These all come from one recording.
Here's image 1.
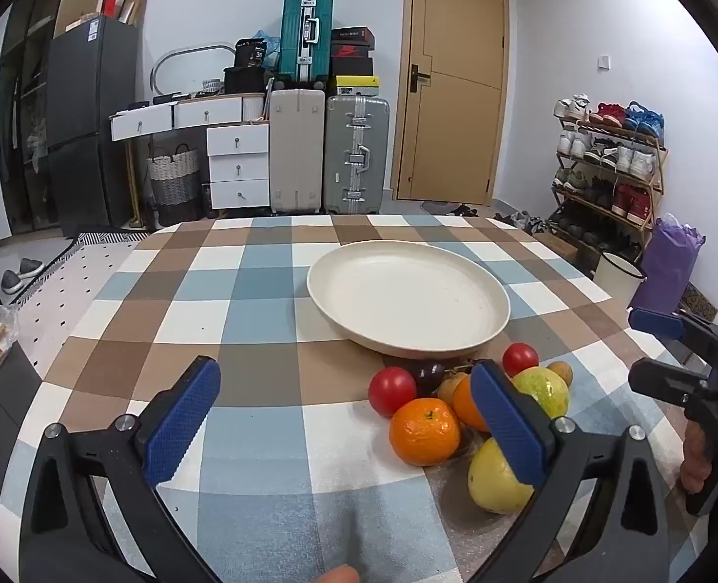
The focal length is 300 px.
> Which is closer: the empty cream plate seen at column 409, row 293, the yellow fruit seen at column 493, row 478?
The yellow fruit.
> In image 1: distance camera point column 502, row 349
0.300 m.
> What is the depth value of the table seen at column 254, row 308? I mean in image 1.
0.333 m.
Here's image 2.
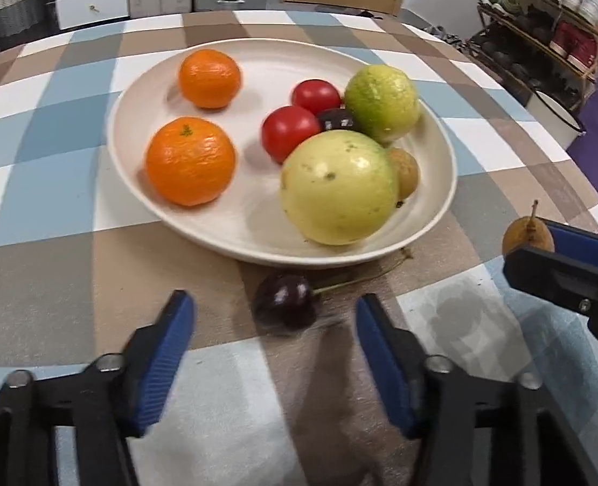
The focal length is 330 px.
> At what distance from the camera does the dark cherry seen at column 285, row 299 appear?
0.139 m.
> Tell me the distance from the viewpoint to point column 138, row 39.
0.305 m.
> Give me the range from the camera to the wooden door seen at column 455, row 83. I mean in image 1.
2.050 m.
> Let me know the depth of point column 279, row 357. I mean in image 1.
0.274 m.
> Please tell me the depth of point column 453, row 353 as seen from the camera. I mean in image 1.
0.251 m.
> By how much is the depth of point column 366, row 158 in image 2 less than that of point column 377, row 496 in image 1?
0.023 m.
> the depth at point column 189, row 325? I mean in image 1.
0.292 m.
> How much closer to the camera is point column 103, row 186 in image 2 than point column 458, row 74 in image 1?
1.820 m.
